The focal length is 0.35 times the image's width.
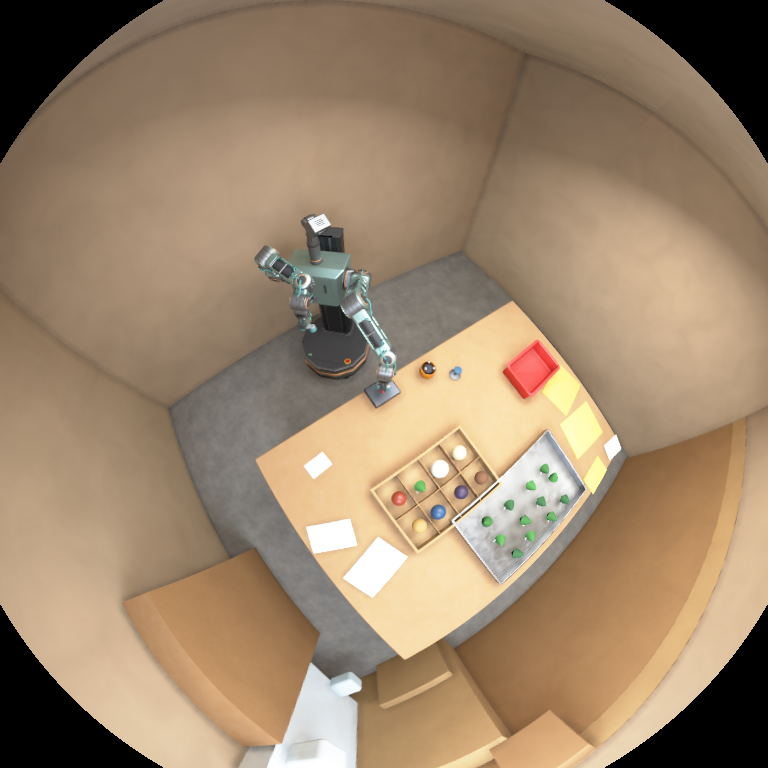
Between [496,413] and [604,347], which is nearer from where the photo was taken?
[496,413]

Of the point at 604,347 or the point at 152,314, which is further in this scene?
the point at 604,347

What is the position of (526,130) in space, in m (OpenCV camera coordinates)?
(1.224, -2.177, 1.303)

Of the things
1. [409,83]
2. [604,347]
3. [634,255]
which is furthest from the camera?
[604,347]

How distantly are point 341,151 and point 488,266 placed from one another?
7.206 ft

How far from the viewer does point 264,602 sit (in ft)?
3.99

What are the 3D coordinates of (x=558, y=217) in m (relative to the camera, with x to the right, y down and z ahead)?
(1.543, -1.473, 1.679)

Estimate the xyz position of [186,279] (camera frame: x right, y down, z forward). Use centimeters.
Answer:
(-125.9, -66.6, 128.4)

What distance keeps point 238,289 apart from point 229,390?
0.96 metres

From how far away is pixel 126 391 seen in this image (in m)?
1.42

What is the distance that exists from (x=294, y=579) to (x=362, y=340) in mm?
2010

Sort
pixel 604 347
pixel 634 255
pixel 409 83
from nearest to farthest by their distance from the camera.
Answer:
pixel 409 83, pixel 634 255, pixel 604 347

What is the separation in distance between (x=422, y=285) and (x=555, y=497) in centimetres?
234.8

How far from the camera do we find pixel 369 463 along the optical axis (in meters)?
1.26

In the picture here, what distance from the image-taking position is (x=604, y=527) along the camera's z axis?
1.55m

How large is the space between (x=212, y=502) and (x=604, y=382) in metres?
3.90

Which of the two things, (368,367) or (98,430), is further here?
(368,367)

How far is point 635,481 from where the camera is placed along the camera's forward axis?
5.419 feet

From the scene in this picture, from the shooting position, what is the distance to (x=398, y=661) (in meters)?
1.28

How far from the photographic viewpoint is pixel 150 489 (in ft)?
3.99

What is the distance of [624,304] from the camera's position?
1563mm

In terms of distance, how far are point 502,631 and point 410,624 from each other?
3.776 feet

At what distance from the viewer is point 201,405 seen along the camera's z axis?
2.07 metres
